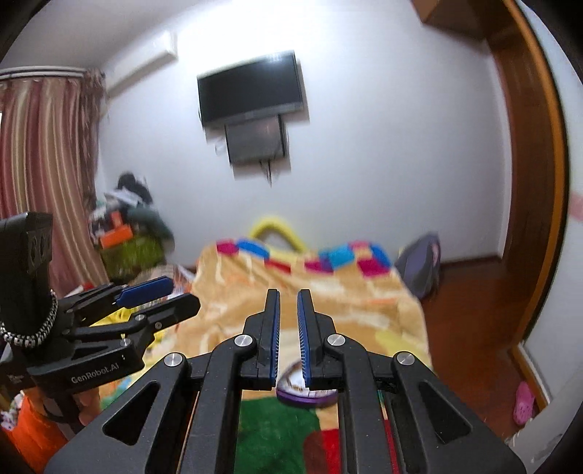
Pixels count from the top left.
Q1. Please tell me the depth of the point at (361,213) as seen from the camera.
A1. Roughly 1499 millimeters

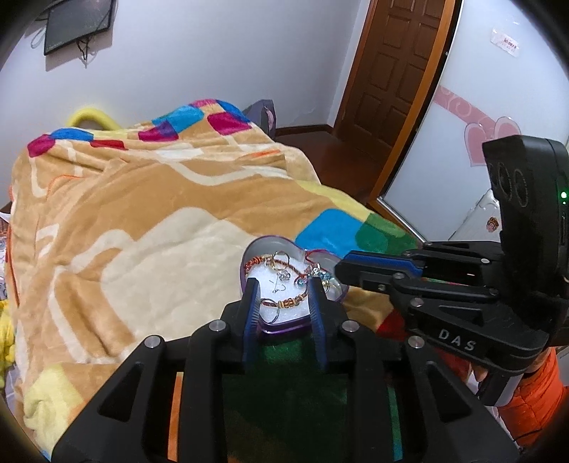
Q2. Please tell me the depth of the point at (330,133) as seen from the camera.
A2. Roughly 2087 millimeters

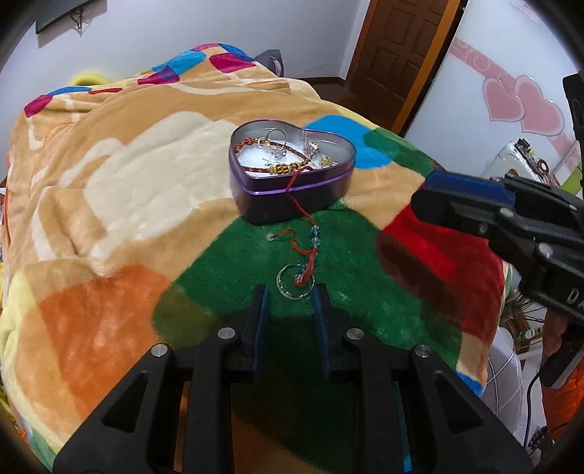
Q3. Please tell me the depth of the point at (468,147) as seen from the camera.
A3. Roughly 754 millimeters

